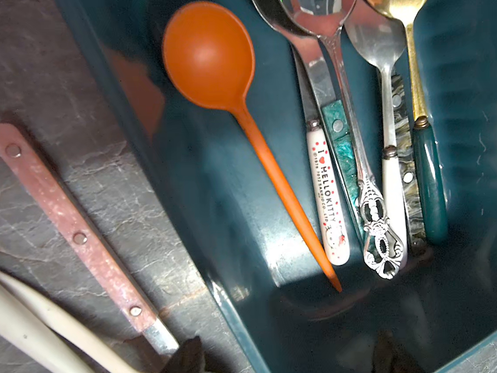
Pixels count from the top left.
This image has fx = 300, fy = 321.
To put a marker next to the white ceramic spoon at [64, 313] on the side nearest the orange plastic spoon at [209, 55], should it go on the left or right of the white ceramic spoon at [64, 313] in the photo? Right
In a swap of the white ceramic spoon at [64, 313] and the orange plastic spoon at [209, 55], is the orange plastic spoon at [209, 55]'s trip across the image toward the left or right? Left
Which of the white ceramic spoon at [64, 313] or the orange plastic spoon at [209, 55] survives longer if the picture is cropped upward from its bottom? The orange plastic spoon
